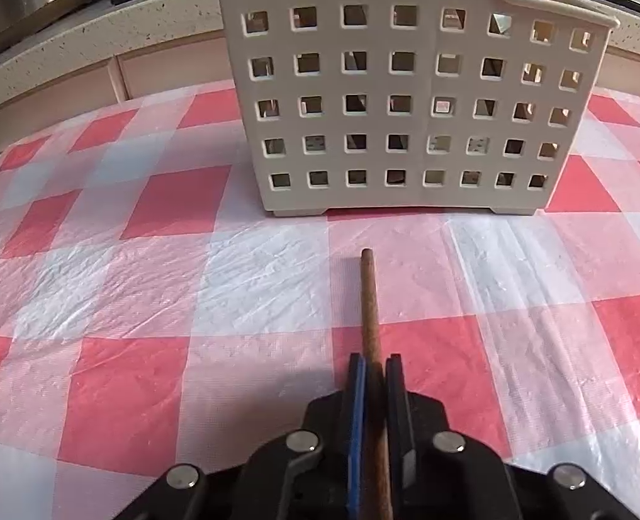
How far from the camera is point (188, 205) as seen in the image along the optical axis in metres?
0.204

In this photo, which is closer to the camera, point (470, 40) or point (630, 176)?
point (470, 40)

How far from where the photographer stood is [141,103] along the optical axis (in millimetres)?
315

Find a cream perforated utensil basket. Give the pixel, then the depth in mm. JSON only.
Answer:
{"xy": [408, 66], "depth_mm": 127}

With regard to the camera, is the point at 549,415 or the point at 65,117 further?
the point at 65,117

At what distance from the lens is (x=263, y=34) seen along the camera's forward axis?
0.393 ft

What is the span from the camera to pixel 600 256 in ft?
0.510

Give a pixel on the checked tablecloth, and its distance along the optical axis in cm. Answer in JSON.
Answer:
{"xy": [62, 298], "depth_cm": 16.9}

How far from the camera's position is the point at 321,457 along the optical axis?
78mm

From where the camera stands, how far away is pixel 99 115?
318 mm

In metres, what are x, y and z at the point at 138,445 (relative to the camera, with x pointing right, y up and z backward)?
(-0.069, -0.066, -0.119)

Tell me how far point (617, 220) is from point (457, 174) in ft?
0.347

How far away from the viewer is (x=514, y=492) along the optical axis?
57 mm

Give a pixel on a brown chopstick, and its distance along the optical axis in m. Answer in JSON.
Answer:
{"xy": [369, 298], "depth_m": 0.147}

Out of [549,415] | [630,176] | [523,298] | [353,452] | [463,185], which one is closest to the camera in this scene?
[353,452]

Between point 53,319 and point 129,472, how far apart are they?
0.306 feet

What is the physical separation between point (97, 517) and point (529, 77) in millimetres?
234

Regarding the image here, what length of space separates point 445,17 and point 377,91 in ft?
0.125

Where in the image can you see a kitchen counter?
(62, 41)

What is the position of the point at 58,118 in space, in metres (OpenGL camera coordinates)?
(-0.284, 0.150, -0.326)

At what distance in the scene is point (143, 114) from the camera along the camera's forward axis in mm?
298
